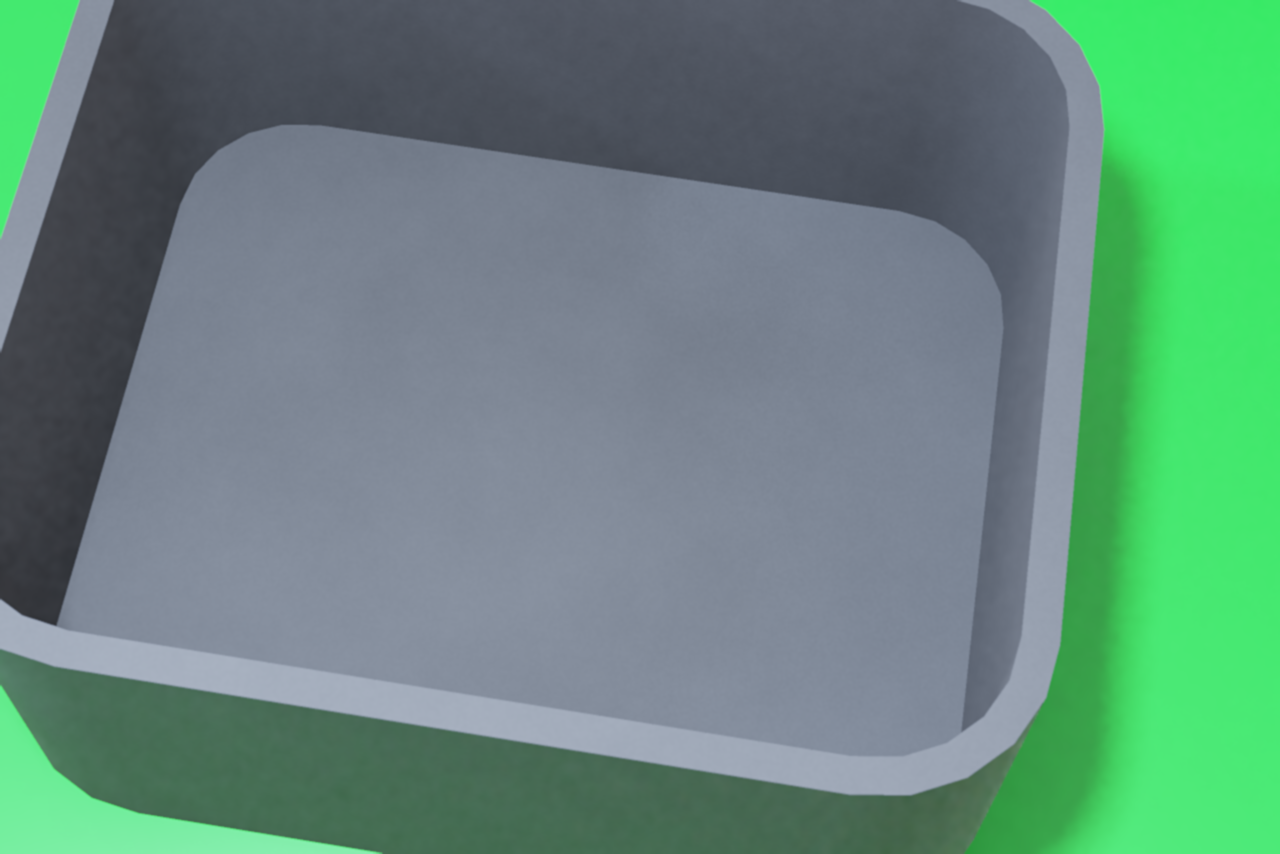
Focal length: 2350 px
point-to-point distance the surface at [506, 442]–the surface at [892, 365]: 78 mm.
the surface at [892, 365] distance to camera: 468 mm.
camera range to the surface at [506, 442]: 459 mm.
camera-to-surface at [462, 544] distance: 449 mm.
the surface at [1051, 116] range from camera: 422 mm.
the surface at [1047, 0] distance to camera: 513 mm.
